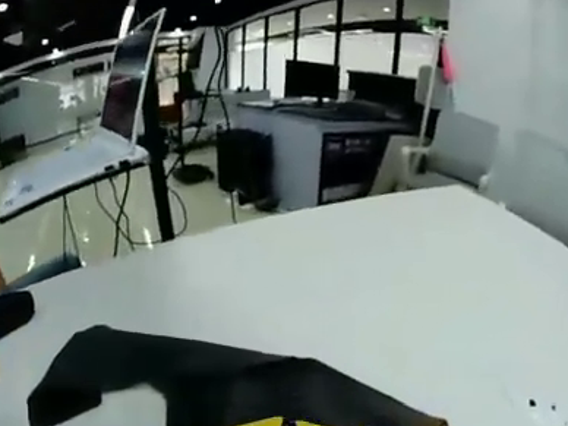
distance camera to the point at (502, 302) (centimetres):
35.3
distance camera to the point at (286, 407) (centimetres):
21.2
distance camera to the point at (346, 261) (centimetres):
42.7
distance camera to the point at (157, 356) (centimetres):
24.6
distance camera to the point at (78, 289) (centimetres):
34.7
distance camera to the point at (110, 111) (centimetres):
57.2
